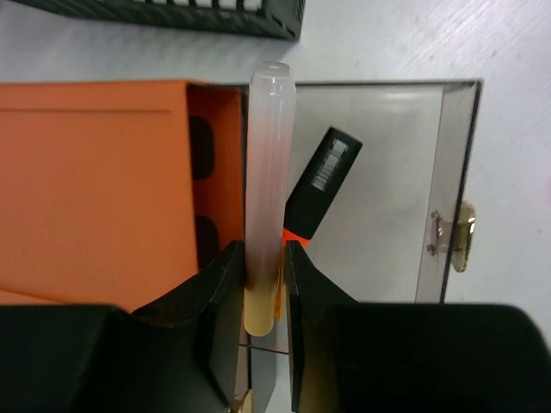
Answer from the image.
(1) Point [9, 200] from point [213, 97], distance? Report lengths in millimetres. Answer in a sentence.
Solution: Measured in 3D, the distance from point [9, 200] to point [213, 97] is 157 millimeters.
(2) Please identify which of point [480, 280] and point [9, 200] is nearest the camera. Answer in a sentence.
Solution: Comparing point [480, 280] and point [9, 200], the smaller distance from the camera belongs to point [9, 200].
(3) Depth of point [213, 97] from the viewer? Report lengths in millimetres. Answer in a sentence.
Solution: The range from the camera to point [213, 97] is 230 millimeters.
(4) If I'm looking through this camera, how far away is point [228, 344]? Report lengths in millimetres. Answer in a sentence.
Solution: From the viewpoint of this photo, point [228, 344] is 80 millimeters away.
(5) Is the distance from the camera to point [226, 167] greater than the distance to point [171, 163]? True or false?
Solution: True.
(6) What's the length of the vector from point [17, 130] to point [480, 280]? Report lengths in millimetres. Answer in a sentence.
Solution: Going straight from point [17, 130] to point [480, 280] covers 372 millimeters.
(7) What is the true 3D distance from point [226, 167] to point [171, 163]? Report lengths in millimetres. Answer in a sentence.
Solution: From point [226, 167] to point [171, 163] it is 65 millimeters.
